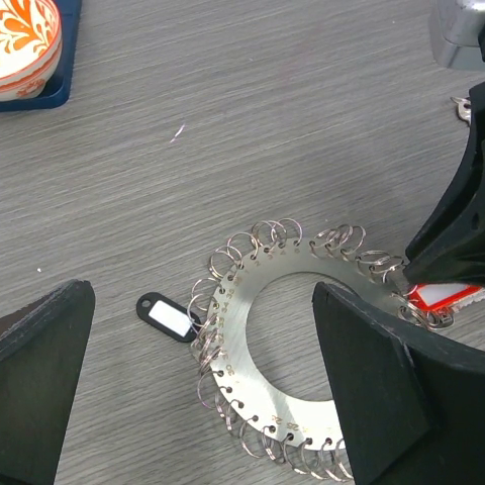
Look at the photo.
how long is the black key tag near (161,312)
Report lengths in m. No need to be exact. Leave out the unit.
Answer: 0.05
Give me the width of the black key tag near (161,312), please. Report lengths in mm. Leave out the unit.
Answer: 20
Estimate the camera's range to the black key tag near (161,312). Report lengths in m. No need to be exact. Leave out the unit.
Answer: 0.27
